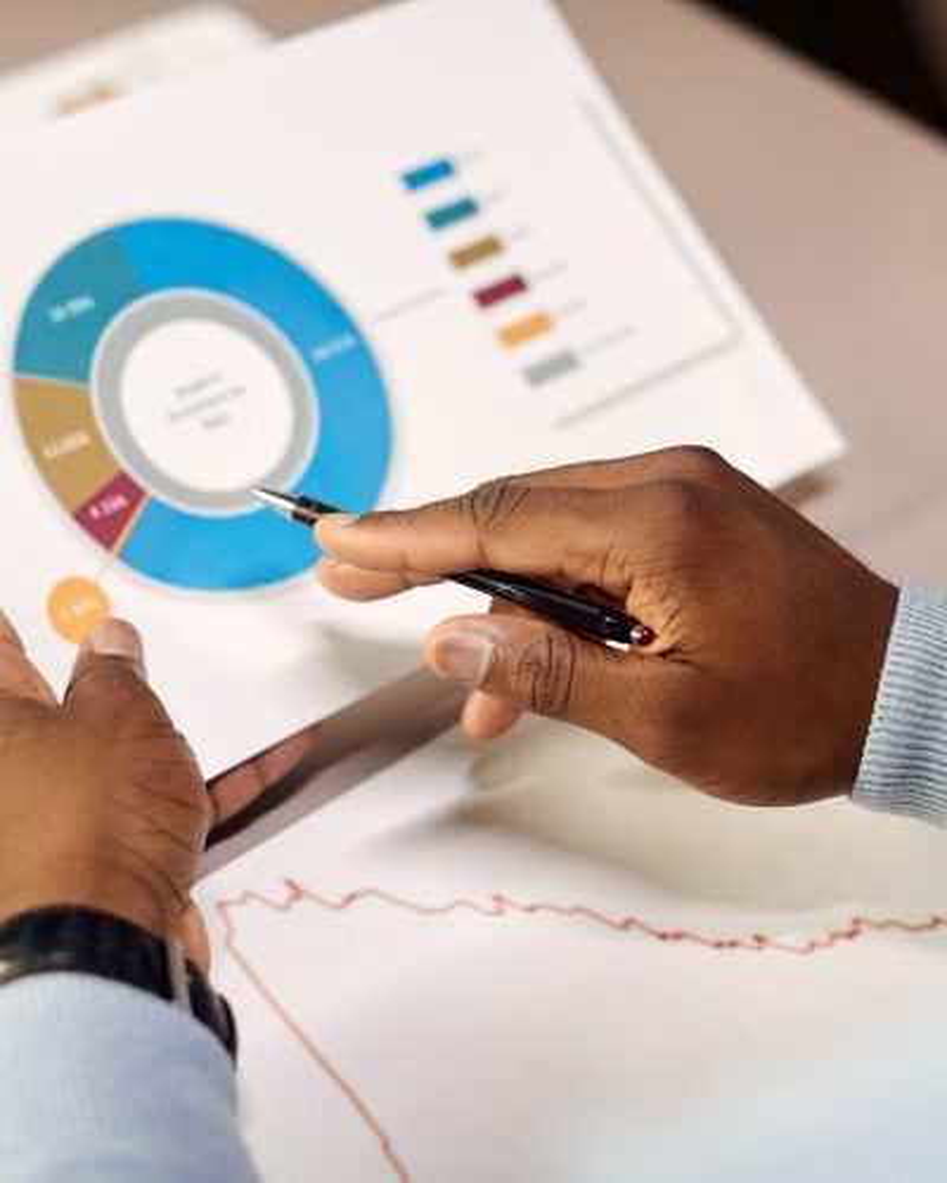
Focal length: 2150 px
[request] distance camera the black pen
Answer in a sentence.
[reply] The black pen lies at roughly 26.2 inches from the camera.
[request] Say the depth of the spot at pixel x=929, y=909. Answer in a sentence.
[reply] The distance between the lens and the spot at pixel x=929, y=909 is 27.4 inches.
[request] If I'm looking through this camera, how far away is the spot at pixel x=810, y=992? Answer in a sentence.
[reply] The range from the camera to the spot at pixel x=810, y=992 is 26.7 inches.
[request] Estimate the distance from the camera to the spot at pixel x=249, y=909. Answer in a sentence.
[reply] The spot at pixel x=249, y=909 lies at roughly 27.6 inches from the camera.
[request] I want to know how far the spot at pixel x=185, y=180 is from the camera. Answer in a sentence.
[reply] The camera sees the spot at pixel x=185, y=180 at a depth of 30.0 inches.
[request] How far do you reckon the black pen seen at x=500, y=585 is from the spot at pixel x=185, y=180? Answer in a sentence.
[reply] The segment joining the black pen seen at x=500, y=585 and the spot at pixel x=185, y=180 has a length of 8.1 inches.
